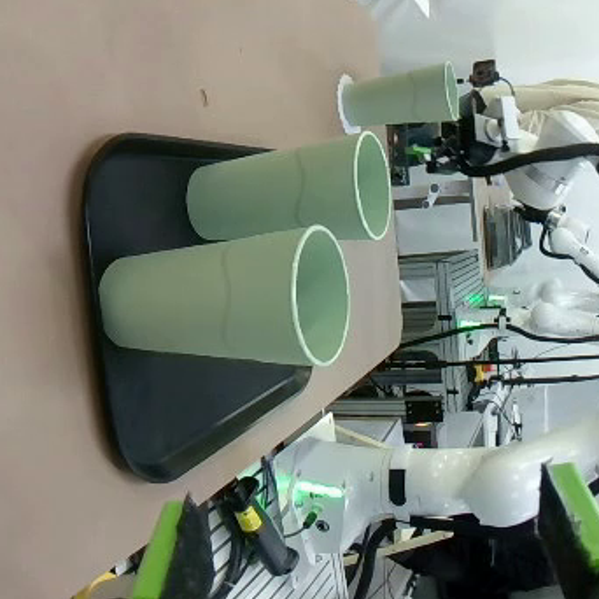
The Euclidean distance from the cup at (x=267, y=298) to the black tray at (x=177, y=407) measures 21.2 centimetres.
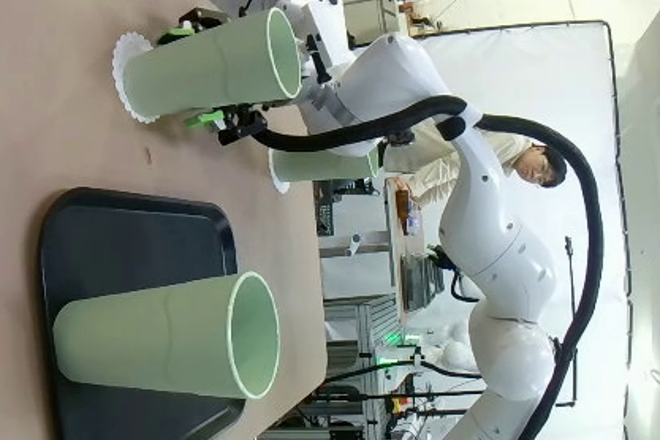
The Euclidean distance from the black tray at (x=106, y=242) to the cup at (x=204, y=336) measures 19.1 centimetres.
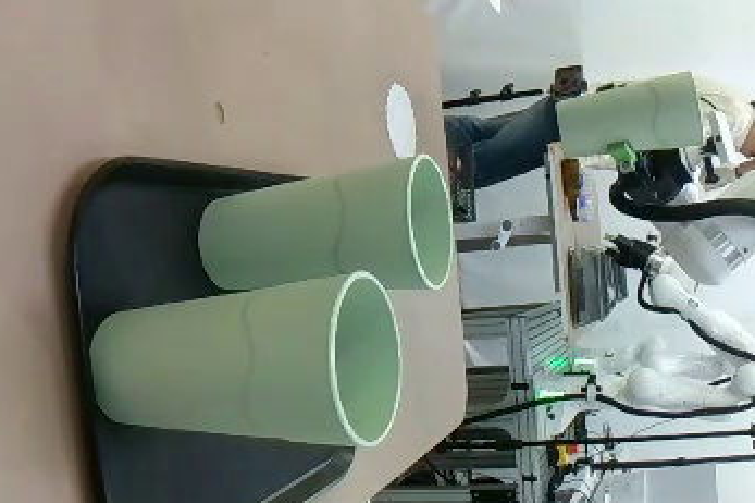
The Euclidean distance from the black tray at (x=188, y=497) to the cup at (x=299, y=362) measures 21.3 centimetres.
